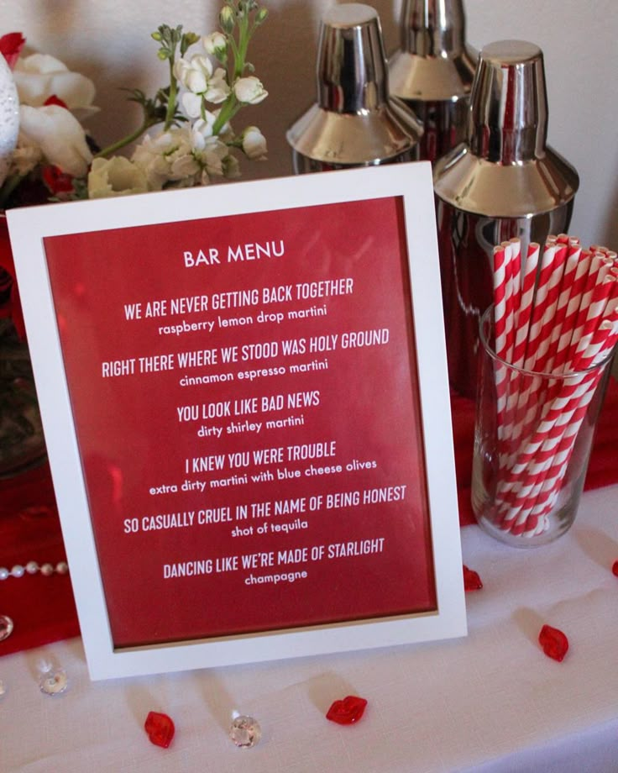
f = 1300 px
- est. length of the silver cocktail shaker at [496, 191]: 227 millimetres.
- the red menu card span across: 218 millimetres.
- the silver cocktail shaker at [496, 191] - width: 91 millimetres.
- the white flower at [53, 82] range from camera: 874 millimetres.
